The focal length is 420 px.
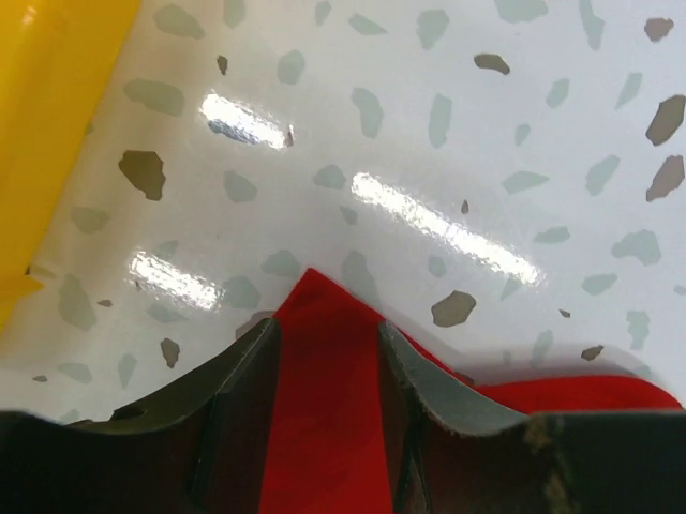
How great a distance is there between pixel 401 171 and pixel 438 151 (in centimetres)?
1.6

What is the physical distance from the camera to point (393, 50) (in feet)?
0.494

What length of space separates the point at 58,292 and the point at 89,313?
1.4 centimetres

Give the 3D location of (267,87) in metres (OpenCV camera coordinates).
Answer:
(-0.030, -0.063, 0.150)

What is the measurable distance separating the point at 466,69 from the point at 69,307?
0.177 meters

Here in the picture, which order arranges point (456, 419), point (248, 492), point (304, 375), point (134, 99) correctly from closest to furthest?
point (456, 419)
point (248, 492)
point (134, 99)
point (304, 375)

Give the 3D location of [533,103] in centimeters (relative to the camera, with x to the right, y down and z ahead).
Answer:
(7.0, -6.0, 15.8)

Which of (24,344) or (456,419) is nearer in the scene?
(456,419)

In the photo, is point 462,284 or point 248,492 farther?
point 462,284

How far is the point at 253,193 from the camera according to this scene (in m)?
0.157

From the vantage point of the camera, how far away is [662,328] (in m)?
0.181

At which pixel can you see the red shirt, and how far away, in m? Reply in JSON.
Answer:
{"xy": [322, 396], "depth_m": 0.171}

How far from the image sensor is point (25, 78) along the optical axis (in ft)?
0.304

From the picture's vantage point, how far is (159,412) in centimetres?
7.2

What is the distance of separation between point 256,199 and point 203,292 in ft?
0.139

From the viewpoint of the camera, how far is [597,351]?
0.181 metres

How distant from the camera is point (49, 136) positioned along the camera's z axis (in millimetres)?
118

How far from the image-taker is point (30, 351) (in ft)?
0.533
